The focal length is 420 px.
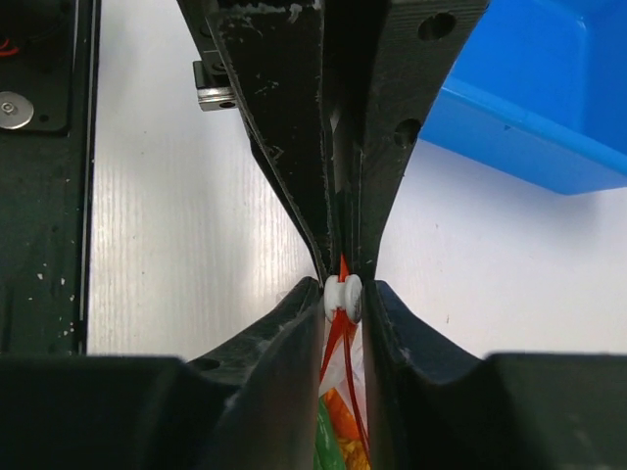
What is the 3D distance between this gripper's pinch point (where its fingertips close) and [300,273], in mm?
220

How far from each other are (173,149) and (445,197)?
0.839 ft

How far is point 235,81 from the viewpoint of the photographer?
0.09 metres

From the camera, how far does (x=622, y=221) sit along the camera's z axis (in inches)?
18.27

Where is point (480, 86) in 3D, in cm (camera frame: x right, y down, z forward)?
(18.4, -16.4, 44.9)

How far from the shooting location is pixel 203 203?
14.18 inches

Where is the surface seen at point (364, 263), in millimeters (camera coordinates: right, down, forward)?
(17, 10, 140)

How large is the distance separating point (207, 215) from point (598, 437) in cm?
34.9

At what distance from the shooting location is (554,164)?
371 mm

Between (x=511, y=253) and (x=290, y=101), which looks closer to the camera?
(x=290, y=101)

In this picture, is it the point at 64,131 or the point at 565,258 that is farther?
the point at 565,258

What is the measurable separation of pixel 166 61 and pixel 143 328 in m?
0.23

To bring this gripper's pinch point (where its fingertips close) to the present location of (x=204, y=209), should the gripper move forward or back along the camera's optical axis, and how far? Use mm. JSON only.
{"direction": "forward", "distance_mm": 210}

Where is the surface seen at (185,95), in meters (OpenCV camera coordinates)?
(-0.109, -0.121, 0.374)

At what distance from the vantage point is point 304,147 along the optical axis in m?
0.11

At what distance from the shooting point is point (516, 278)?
0.42 metres

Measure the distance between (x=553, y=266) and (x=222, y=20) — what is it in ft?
1.48

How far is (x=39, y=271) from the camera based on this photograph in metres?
0.32

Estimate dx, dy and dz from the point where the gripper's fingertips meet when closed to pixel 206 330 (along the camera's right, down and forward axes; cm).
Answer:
(-9.4, 5.8, 19.3)

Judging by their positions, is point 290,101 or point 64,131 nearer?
point 290,101

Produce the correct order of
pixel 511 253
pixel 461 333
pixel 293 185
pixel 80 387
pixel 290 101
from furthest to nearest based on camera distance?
1. pixel 511 253
2. pixel 461 333
3. pixel 293 185
4. pixel 290 101
5. pixel 80 387

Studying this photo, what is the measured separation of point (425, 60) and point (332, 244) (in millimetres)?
61

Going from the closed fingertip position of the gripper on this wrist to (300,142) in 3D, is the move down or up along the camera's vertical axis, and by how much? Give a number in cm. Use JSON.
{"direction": "up", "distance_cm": 4.1}

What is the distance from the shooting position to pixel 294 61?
0.09 meters

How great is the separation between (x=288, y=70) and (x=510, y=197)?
1.331 feet

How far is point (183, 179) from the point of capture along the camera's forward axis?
14.17 inches

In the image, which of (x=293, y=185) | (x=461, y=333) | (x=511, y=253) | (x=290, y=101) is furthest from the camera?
(x=511, y=253)
